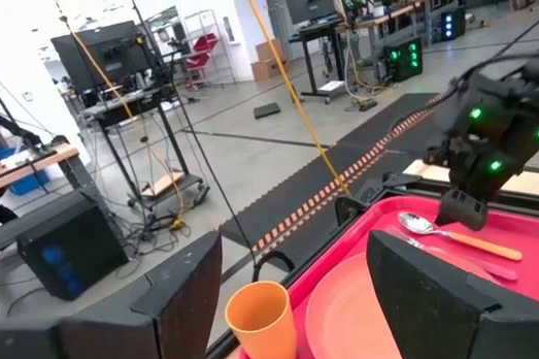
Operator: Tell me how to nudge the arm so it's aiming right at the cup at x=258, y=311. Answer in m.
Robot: Left by 0.027 meters, down by 0.236 meters.
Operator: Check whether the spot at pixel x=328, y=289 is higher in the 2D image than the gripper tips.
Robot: No.
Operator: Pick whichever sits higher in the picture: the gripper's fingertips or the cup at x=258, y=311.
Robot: The gripper's fingertips.
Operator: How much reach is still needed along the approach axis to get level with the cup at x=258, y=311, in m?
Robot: Around 0.249 meters.
